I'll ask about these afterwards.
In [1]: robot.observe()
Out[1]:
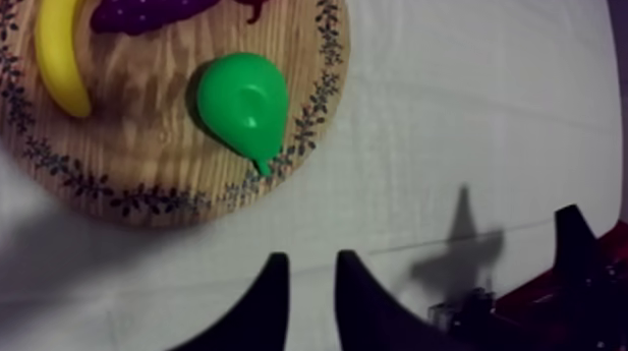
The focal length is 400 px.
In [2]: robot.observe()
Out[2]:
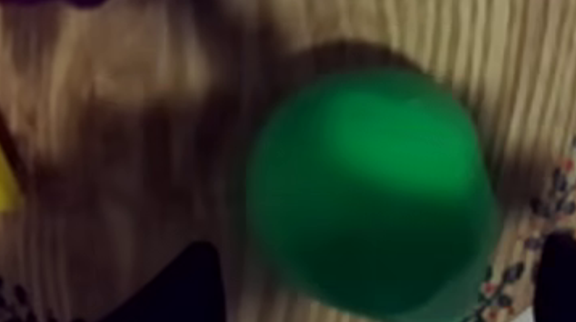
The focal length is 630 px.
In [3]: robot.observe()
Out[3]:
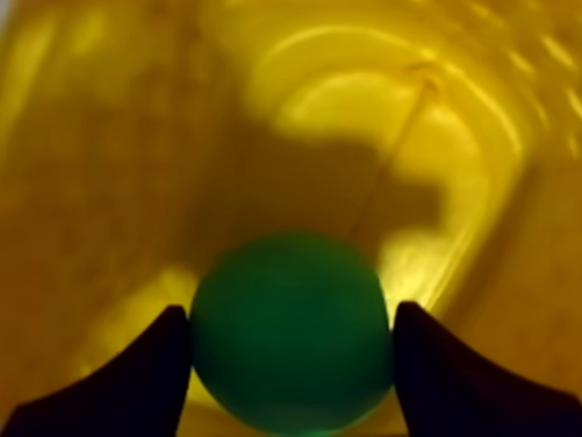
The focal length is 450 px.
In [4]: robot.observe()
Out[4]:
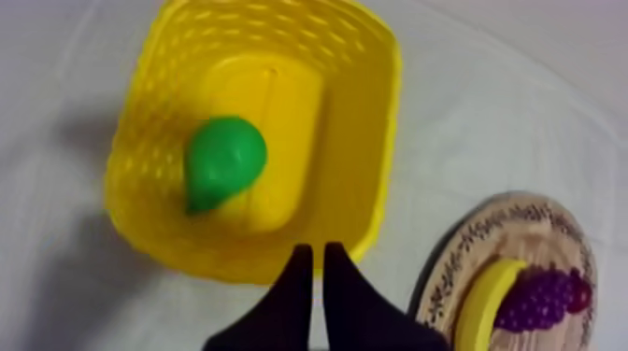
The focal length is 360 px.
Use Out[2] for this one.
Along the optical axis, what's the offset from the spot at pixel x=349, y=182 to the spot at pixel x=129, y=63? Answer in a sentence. The spot at pixel x=129, y=63 is farther by 0.055 m.
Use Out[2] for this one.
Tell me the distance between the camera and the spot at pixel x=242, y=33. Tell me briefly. 0.195 m.
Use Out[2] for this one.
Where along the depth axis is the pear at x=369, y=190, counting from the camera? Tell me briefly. Somewhere near 0.142 m.
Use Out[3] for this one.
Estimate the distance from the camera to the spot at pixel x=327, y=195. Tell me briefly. Depth: 0.180 m.
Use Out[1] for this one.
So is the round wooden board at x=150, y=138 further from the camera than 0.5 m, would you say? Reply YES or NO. NO
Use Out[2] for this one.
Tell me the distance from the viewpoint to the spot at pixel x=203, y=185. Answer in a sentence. It's about 0.209 m away.
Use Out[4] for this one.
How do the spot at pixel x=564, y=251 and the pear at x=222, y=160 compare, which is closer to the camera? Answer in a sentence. The pear at x=222, y=160 is nearer.
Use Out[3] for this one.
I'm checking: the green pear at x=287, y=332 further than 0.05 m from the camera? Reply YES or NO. YES
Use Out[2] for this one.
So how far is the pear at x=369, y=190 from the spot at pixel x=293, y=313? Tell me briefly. Approximately 0.090 m.
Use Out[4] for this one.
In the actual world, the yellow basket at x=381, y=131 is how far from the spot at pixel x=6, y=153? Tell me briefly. ~0.401 m
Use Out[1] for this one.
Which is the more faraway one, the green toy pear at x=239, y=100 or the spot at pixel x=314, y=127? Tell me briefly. Probably the spot at pixel x=314, y=127.
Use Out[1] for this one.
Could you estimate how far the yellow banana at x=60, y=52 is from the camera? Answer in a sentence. It's 0.226 m away.
